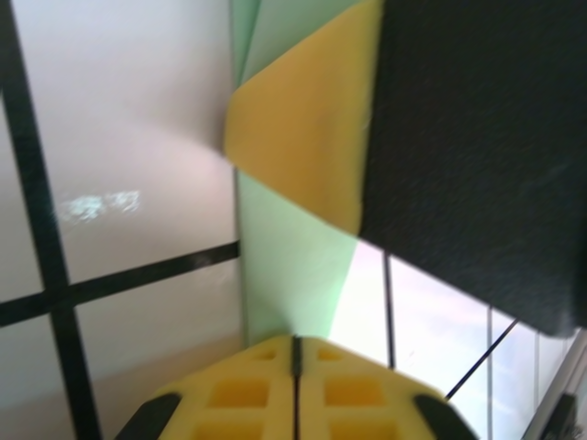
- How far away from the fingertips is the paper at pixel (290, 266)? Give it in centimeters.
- 2.3 centimeters
